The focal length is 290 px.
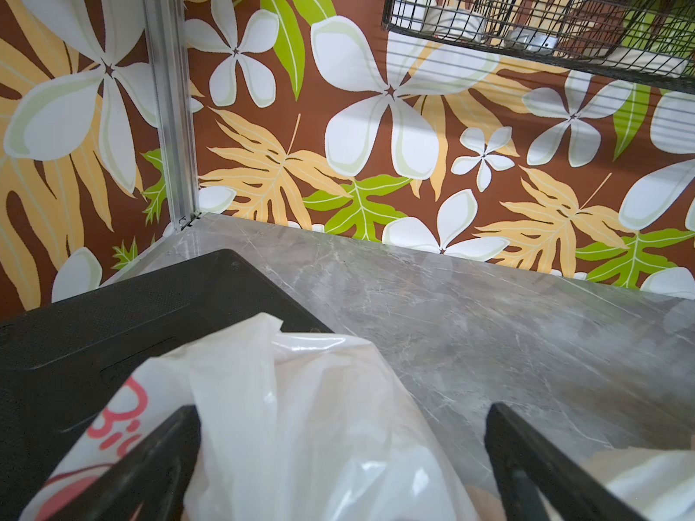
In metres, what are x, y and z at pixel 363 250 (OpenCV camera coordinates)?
(0.025, -0.016, 0.476)

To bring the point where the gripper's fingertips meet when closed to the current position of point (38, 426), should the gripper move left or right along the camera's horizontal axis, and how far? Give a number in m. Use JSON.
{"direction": "left", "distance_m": 0.151}

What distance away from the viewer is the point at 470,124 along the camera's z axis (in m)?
0.45

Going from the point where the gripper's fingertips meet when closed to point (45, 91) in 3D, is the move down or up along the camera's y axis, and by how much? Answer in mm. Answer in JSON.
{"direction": "up", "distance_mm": 198}

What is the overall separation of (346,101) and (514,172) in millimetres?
291

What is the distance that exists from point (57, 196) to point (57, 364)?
21.5 centimetres

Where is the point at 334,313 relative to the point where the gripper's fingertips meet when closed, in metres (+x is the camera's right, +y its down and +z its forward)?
(-0.013, 0.008, 0.243)

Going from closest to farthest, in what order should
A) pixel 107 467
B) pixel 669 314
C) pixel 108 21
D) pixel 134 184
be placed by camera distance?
pixel 107 467 → pixel 108 21 → pixel 134 184 → pixel 669 314

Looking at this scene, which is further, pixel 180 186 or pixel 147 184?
pixel 180 186

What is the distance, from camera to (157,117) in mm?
426

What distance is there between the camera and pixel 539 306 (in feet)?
1.41

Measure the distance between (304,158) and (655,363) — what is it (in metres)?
0.54

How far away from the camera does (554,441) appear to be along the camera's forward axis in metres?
0.26

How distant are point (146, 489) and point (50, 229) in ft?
1.14

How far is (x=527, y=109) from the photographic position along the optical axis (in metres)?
0.43

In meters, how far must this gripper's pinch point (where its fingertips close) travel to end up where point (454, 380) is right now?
0.23

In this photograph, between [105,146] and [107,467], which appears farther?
[105,146]

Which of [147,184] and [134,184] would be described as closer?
[134,184]

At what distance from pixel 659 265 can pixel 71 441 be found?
0.82m

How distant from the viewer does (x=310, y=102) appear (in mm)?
443

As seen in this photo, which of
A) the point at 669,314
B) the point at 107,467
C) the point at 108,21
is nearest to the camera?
the point at 107,467

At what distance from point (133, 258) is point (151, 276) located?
235 mm

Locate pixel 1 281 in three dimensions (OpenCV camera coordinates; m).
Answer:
(-0.309, 0.017, 0.253)

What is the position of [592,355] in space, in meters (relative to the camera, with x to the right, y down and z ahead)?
(0.296, 0.107, 0.361)

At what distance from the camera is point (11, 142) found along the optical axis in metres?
0.24

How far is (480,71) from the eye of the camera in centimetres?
41.4

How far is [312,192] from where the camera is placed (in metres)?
0.51
